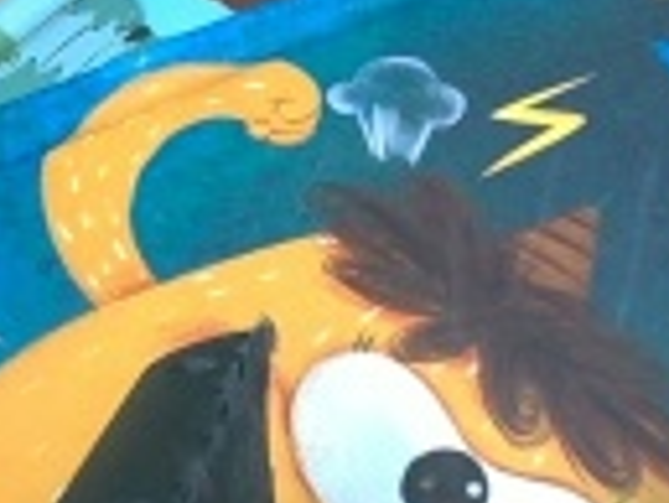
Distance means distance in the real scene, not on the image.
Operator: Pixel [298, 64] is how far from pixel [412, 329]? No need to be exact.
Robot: 42 mm
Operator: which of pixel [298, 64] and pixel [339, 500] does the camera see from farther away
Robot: Pixel [298, 64]
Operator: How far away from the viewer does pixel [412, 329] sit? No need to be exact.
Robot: 121 mm
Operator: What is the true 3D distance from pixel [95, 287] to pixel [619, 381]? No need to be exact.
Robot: 58 mm
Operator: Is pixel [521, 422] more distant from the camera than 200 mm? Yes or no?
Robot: No
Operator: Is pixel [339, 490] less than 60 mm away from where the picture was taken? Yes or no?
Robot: No
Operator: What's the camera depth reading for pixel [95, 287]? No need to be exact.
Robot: 127 mm
